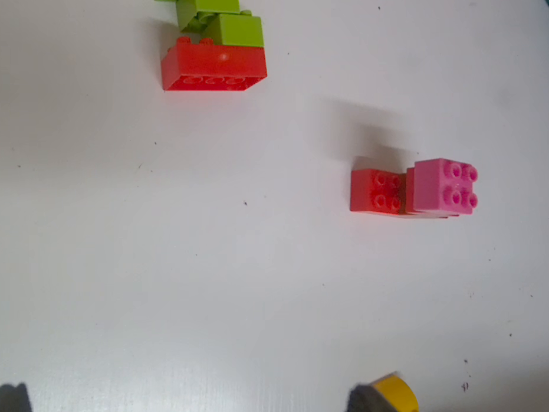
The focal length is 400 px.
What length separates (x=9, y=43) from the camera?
19.9 centimetres

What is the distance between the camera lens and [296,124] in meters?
0.317

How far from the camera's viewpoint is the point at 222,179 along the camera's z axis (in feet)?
0.910

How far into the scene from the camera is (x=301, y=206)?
0.316m

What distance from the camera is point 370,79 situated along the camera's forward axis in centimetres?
36.3

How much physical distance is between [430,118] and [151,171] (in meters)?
0.275

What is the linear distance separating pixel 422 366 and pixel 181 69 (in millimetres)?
310

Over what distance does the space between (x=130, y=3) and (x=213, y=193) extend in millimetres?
132

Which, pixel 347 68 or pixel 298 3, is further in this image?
pixel 347 68

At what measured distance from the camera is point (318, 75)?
33.1 centimetres

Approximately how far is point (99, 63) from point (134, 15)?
0.041 metres

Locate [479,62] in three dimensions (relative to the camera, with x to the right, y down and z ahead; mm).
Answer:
(201, -139, 450)

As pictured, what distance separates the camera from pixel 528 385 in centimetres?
46.6

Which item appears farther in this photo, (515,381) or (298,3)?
(515,381)

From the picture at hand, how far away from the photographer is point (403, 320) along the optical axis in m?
0.372

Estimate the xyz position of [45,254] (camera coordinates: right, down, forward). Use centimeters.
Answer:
(-13.3, 2.7, 20.9)

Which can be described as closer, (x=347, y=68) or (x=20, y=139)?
(x=20, y=139)

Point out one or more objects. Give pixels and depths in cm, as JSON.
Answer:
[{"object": "green zigzag", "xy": [211, 6], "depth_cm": 24.3}]
